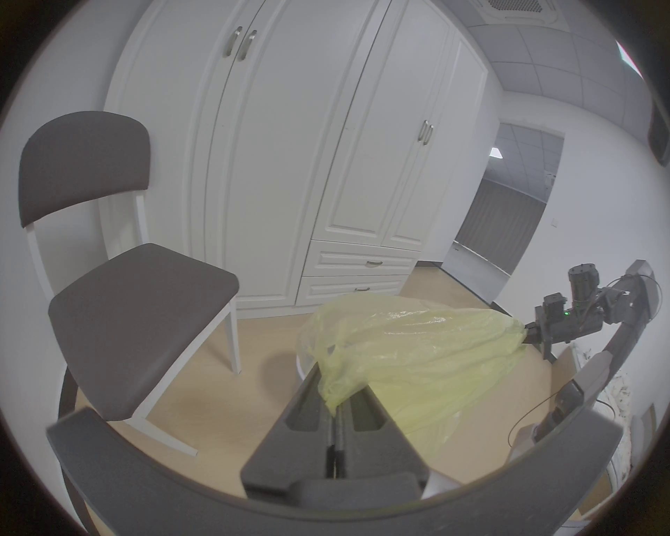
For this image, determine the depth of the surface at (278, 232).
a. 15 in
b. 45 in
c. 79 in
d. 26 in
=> d
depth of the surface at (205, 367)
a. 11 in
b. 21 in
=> b
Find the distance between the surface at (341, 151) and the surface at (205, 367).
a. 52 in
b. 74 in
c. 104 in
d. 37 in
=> d
